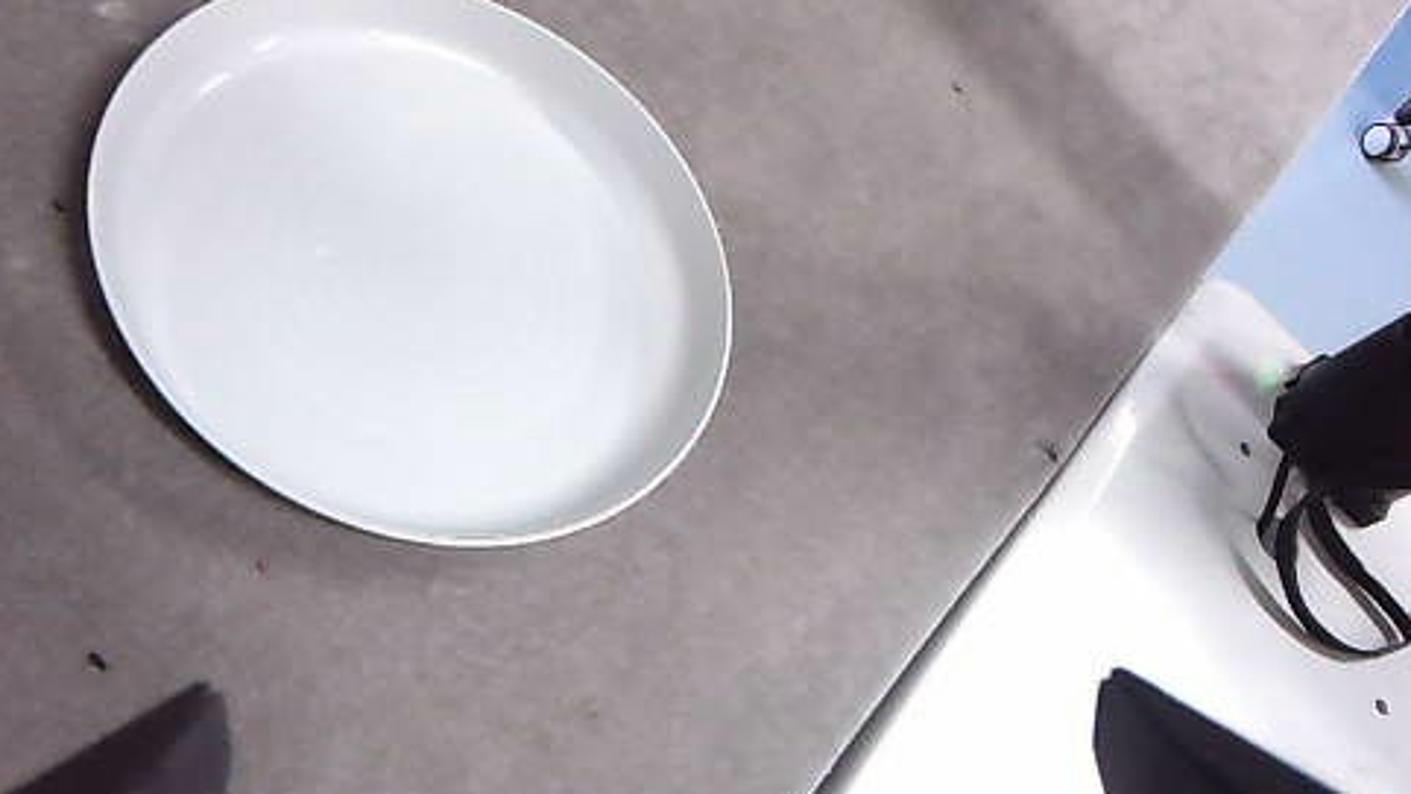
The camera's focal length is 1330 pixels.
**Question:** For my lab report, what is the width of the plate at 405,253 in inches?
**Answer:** 7.4 inches

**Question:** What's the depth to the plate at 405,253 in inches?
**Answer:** 15.5 inches

